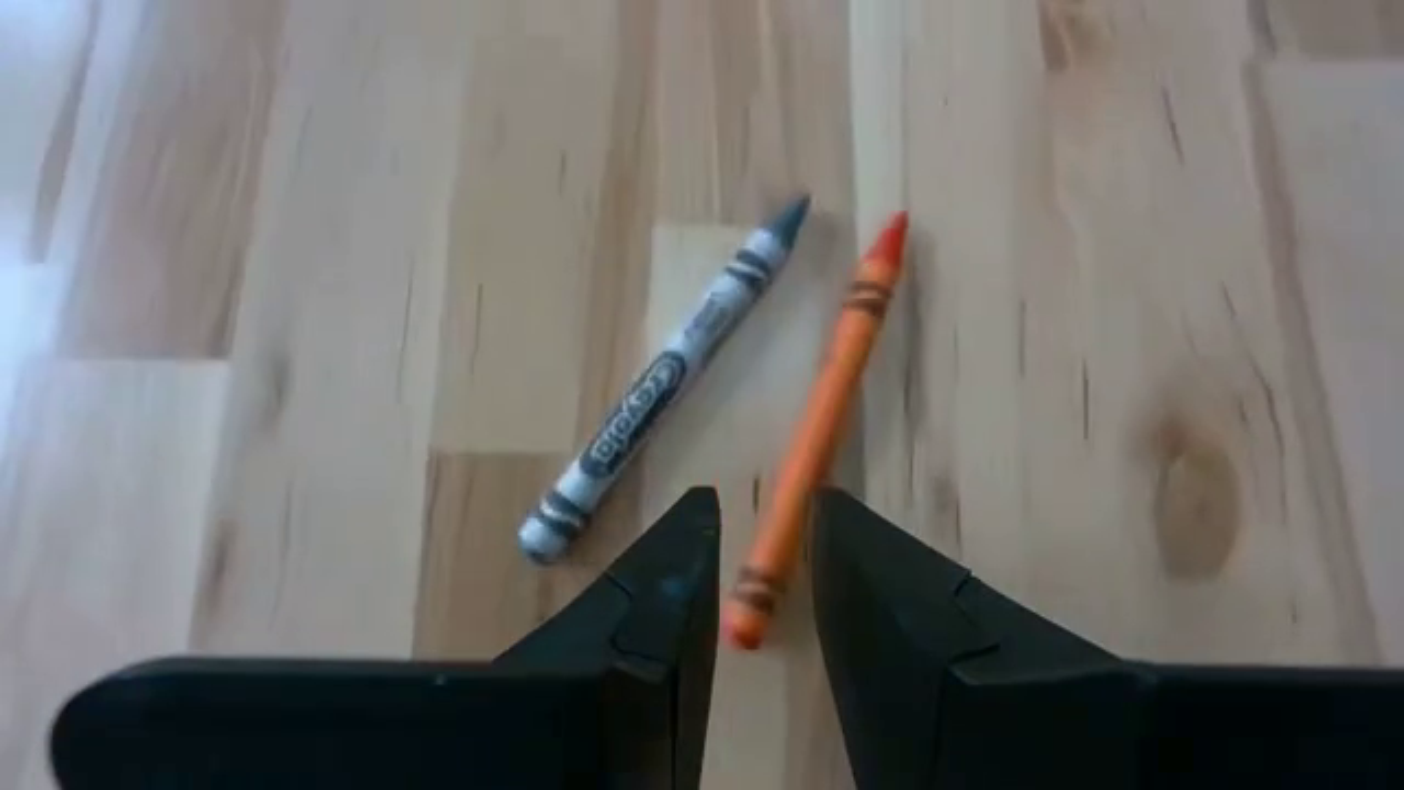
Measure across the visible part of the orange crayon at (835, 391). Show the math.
Actual size ≈ 9.5 cm
Edges: (736, 645), (906, 212)
Size in pixels = √((906 - 736)² + (645 - 212)²) = 465 px
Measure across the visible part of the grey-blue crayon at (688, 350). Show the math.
Actual size ≈ 9.1 cm
Edges: (529, 555), (806, 199)
Size in pixels = √((806 - 529)² + (555 - 199)²) = 451 px
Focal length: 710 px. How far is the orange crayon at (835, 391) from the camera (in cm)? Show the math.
Distance from the camera = focal length × actual size / size in pixels = 710 × 9.5 / 465 = 14.5 cm
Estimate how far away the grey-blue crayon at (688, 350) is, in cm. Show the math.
Distance from the camera = focal length × actual size / size in pixels = 710 × 9.1 / 451 = 14.3 cm
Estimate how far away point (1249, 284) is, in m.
0.150
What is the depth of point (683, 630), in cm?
6.3
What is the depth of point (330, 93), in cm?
16.2
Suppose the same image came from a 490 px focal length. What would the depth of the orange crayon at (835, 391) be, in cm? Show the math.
Distance from the camera = focal length × actual size / size in pixels = 490 × 9.5 / 465 = 10.0 cm
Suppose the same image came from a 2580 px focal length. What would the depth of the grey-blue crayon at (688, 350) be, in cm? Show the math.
Distance from the camera = focal length × actual size / size in pixels = 2580 × 9.1 / 451 = 52.1 cm
